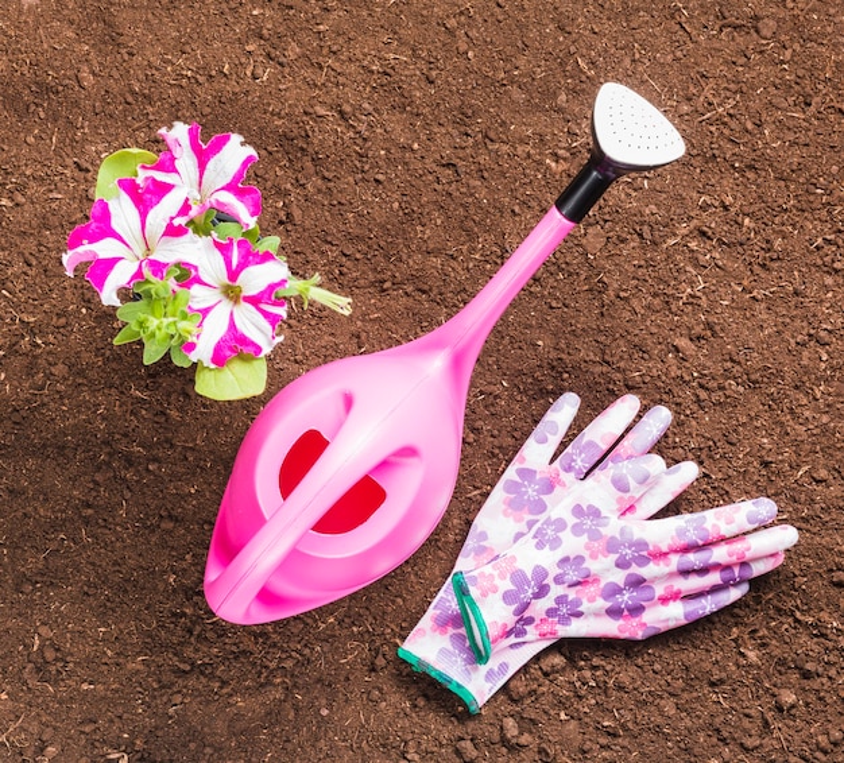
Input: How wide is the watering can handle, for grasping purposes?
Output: 24 mm.
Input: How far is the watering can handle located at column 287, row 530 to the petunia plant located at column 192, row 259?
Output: 176 mm.
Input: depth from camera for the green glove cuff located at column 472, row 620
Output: 1052 mm.
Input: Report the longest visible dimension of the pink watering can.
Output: 443 mm.
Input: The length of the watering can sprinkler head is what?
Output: 89 mm.
